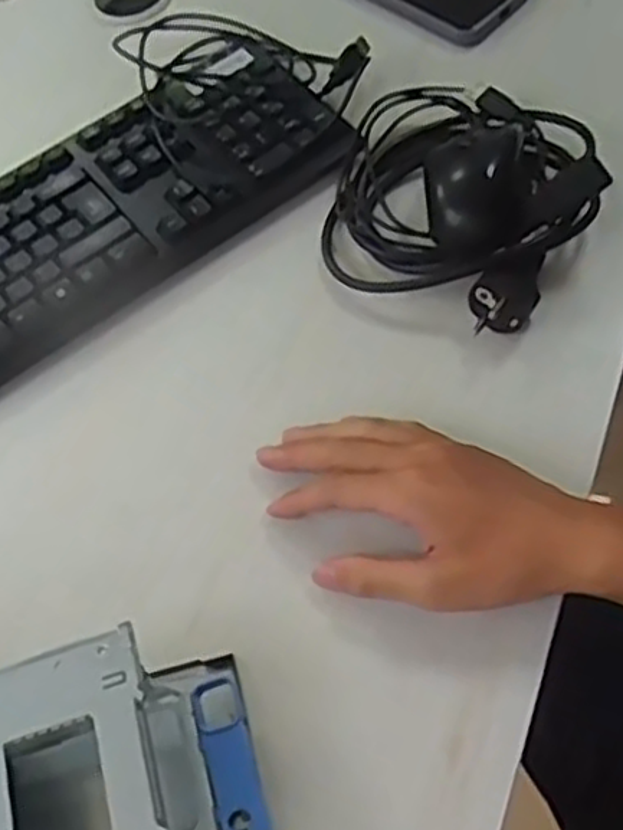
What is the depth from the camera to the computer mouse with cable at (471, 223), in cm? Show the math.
Edge pixels: (357, 128), (599, 211)
Actual span across the view ≈ 16.3 cm
Apparent span = √((599 - 357)² + (211 - 128)²) = 256 px
Focal length ≈ 920 px
Depth = focal length · actual span / apparent span = 920 · 16.3 / 256 = 58.6 cm
